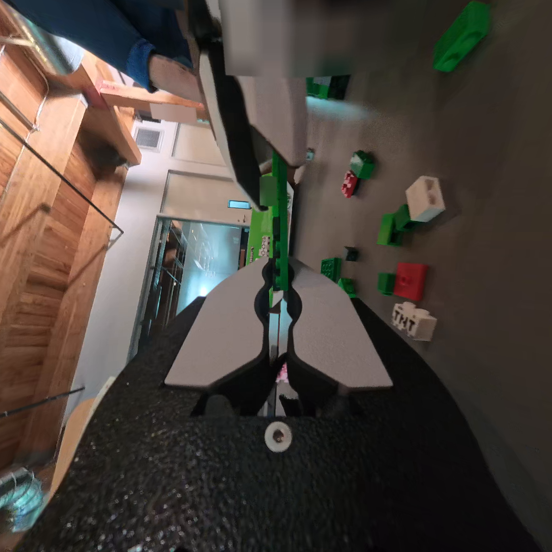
Q: Which of the white printed brick at (413, 324) and the table at (492, 268) is at the greater distance from the camera?
A: That would be the white printed brick.
Q: Is the red tile at (409, 281) more distant from the camera than 200 millimetres?
A: nope
Q: From where this photo was taken, how far away is point (217, 400)?
A: I'd estimate 60 millimetres.
Q: From where the camera sits, does the panel at (281, 227) lie nearer than point (3, 357)?
A: yep
Q: Looking at this photo, what's the depth of point (89, 114)?
A: 3326 millimetres from the camera.
Q: Along the viewing direction, how far away is point (152, 364)?
A: Looks like 68 millimetres.
Q: Depth check: which is nearer the camera, point (166, 305) or point (309, 361)?
A: Point (309, 361), it seems.
Q: camera to point (150, 333) distance pls
A: The depth is 3702 millimetres.
